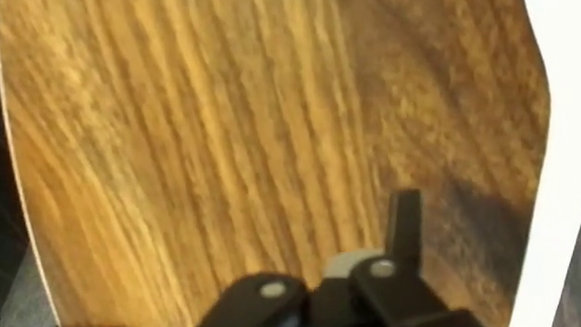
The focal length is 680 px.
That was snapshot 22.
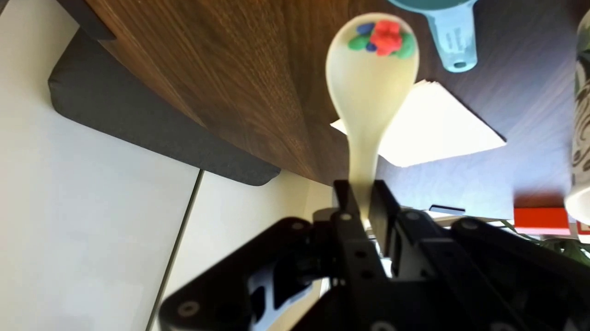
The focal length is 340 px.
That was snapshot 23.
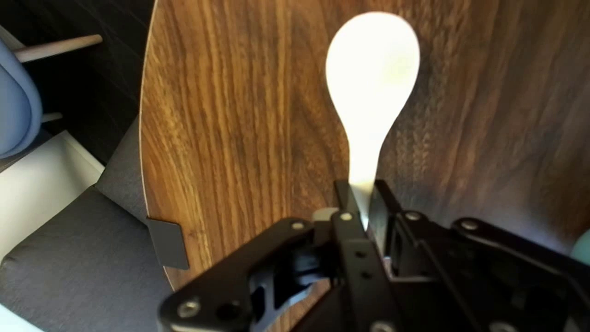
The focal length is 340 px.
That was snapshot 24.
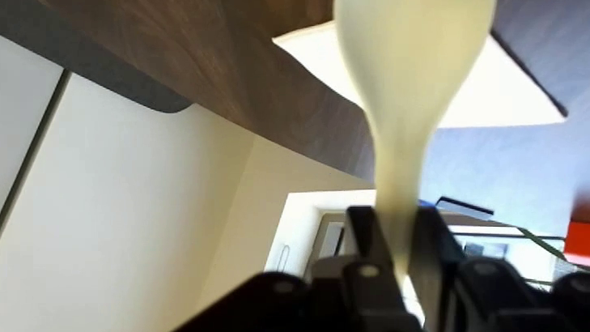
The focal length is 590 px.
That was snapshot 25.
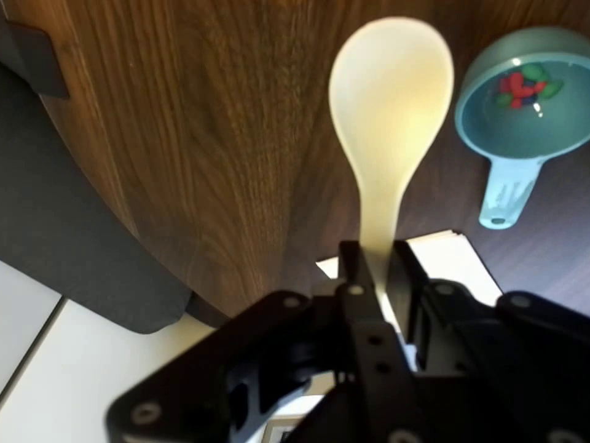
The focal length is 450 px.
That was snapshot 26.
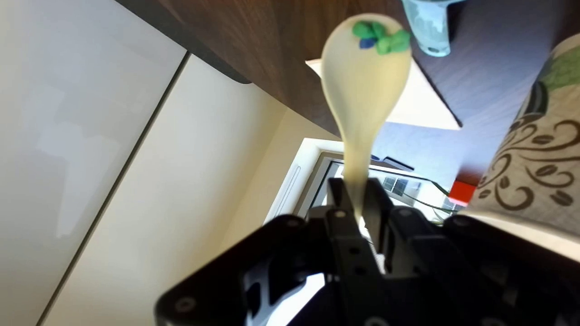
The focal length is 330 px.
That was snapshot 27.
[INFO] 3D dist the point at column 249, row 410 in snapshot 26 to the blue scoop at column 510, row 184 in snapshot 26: 20.0 centimeters
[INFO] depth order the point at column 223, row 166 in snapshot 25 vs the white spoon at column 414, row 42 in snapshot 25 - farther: the point at column 223, row 166 in snapshot 25
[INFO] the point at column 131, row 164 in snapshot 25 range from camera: 175.5 centimeters
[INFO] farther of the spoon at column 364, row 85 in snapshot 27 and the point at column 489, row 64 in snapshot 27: the point at column 489, row 64 in snapshot 27
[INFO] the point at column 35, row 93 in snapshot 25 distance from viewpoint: 157.9 centimeters
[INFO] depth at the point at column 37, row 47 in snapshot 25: 150.2 centimeters
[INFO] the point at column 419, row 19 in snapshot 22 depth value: 15.8 centimeters
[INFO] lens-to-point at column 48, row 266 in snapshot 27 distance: 143.2 centimeters
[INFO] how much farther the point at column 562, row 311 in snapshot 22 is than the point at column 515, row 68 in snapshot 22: 2.7 centimeters
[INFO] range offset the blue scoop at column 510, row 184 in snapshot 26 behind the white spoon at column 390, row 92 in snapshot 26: 10.1 centimeters
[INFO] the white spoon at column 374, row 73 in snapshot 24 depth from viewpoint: 14.2 centimeters
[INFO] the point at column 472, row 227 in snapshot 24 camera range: 11.8 centimeters
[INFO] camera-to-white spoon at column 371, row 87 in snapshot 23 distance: 14.4 centimeters
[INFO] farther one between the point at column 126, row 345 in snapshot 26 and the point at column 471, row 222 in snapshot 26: the point at column 126, row 345 in snapshot 26
